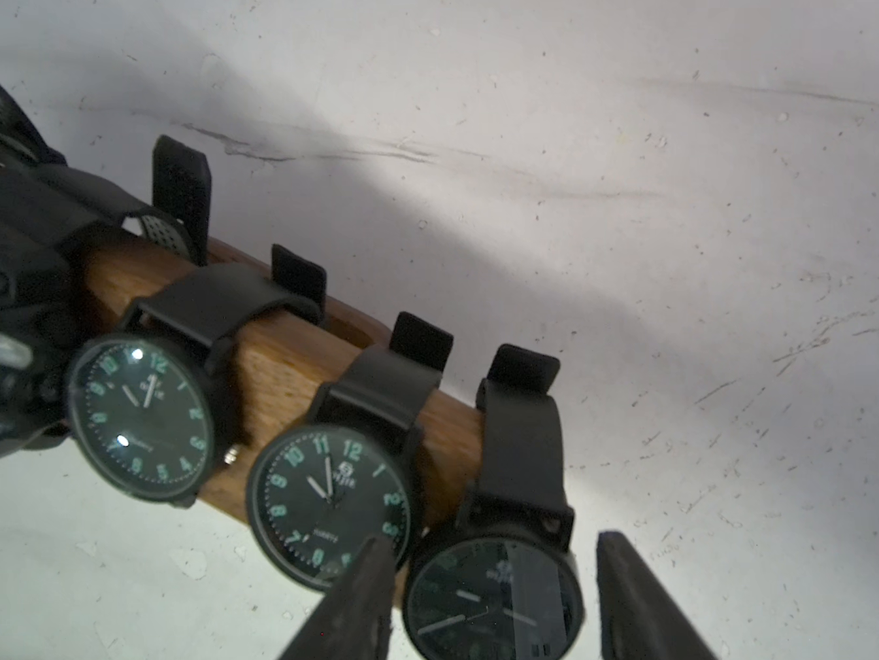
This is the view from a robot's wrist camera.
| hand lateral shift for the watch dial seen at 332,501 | Left: 0.04 metres |
